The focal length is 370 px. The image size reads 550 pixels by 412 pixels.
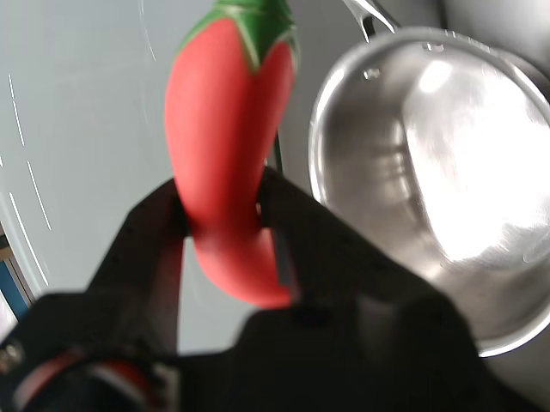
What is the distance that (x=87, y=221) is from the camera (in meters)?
0.388

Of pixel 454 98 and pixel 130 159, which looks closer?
pixel 454 98

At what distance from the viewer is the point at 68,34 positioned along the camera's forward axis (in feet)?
1.057

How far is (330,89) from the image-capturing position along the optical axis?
24.3cm

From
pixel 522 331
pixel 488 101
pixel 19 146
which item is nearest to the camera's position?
pixel 522 331

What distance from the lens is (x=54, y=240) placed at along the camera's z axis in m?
0.372

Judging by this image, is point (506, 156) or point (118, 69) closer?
point (506, 156)

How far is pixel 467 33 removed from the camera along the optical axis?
0.708 ft

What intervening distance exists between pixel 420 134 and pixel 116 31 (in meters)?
0.337

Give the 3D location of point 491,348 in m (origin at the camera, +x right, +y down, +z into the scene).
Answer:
(0.141, 0.087, 0.180)

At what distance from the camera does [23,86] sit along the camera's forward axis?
314 millimetres

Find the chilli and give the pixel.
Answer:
(233,154)

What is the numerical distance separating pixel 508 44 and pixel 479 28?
2.6cm

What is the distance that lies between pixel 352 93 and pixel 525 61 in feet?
0.448

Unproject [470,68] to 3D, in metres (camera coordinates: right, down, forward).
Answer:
(0.152, -0.104, 0.223)

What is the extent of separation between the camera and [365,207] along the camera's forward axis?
301mm

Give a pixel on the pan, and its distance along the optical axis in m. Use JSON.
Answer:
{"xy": [447, 180], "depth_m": 0.282}

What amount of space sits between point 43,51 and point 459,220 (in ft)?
1.481

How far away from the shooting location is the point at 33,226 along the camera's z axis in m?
0.354
